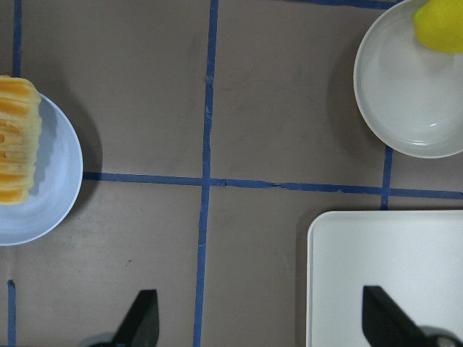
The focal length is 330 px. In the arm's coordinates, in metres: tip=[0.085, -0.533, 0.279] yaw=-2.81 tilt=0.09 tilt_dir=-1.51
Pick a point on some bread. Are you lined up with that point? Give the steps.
Bread: at (19, 97)
Spot straight below the gripper: (238, 216)
Gap right in the picture ≈ -0.246 m
Gap up in the picture ≈ 0.147 m
Picture right, in the arm's axes = (cos(yaw), sin(yaw)) = (cos(-2.81), sin(-2.81)) = (-0.946, -0.326)
Picture up, in the arm's axes = (-sin(yaw), cos(yaw)) = (0.326, -0.946)
Move = gap right × picture right + gap up × picture up = -0.246 × (-0.946, -0.326) + 0.147 × (0.326, -0.946) = (0.281, -0.059) m
Target = tip + move = (0.085, -0.533) + (0.281, -0.059) = (0.366, -0.592) m
Length of the move = √(0.281² + (-0.059)²) = 0.287 m
Lined up (within 0.02 m)? 0.287 ≥ 0.02, so no
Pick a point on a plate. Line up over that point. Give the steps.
Plate: at (26, 220)
Spot straight below the gripper: (238, 216)
Gap right in the picture ≈ -0.274 m
Gap up in the picture ≈ 0.001 m
Picture right, in the arm's axes = (cos(yaw), sin(yaw)) = (cos(-2.81), sin(-2.81)) = (-0.946, -0.326)
Picture up, in the arm's axes = (-sin(yaw), cos(yaw)) = (0.326, -0.946)
Move = gap right × picture right + gap up × picture up = -0.274 × (-0.946, -0.326) + 0.001 × (0.326, -0.946) = (0.260, 0.088) m
Target = tip + move = (0.085, -0.533) + (0.260, 0.088) = (0.345, -0.445) m
Length of the move = √(0.260² + 0.088²) = 0.274 m
Lined up before moving (within 0.02 m)? 0.274 ≥ 0.02, so no
